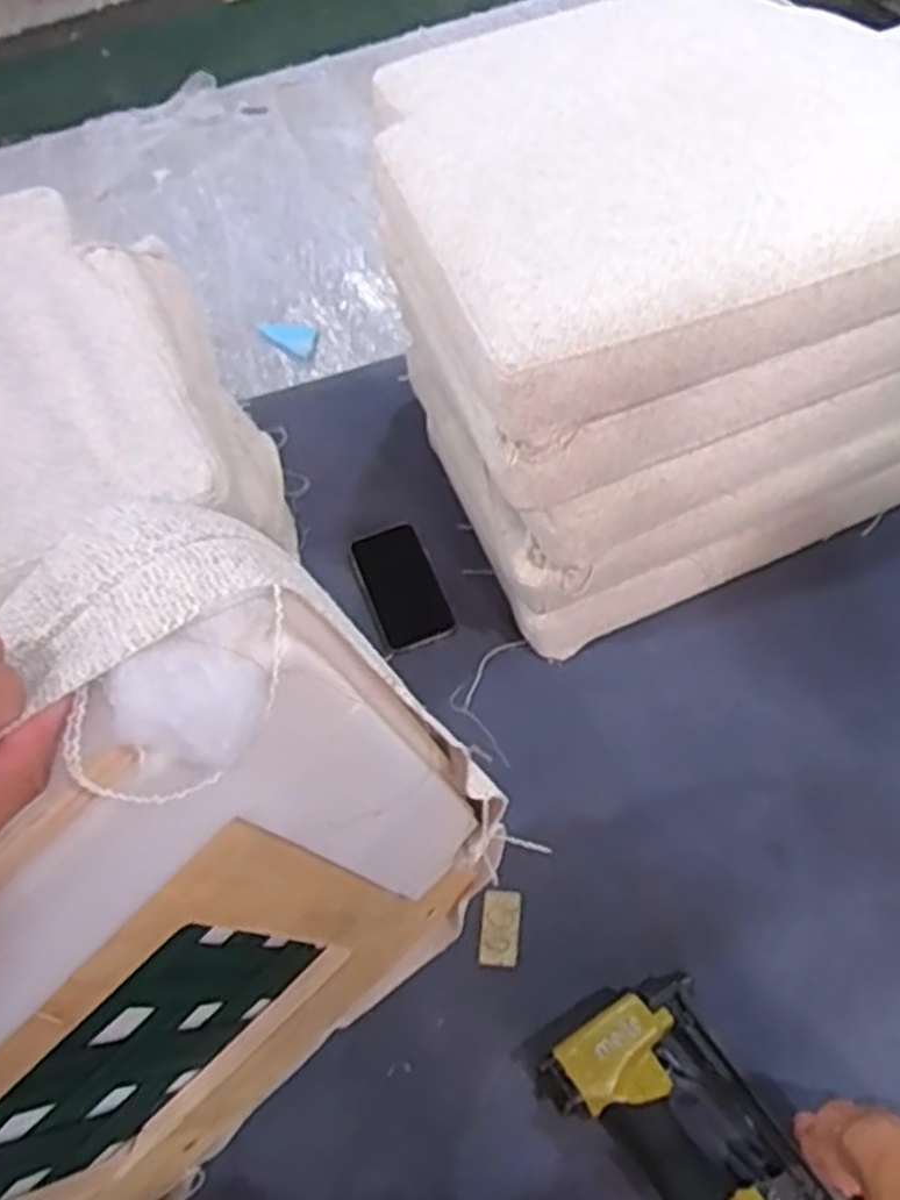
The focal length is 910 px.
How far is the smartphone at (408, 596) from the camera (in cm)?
99.2
